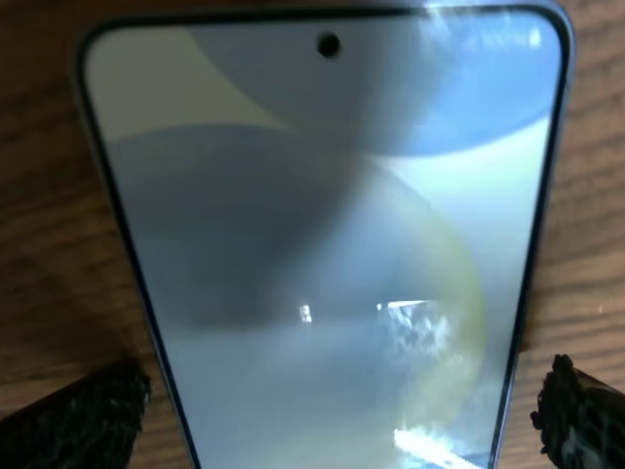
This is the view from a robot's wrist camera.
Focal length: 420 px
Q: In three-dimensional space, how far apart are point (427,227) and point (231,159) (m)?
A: Straight line: 0.039 m.
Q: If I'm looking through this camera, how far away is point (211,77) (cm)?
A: 7.0 cm, roughly.
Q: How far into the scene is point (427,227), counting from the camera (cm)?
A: 8.2 cm or so.
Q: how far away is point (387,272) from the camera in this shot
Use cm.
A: It's about 8.6 cm away.
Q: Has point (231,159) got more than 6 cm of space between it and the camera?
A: yep
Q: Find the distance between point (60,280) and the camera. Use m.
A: Roughly 0.089 m from the viewpoint.
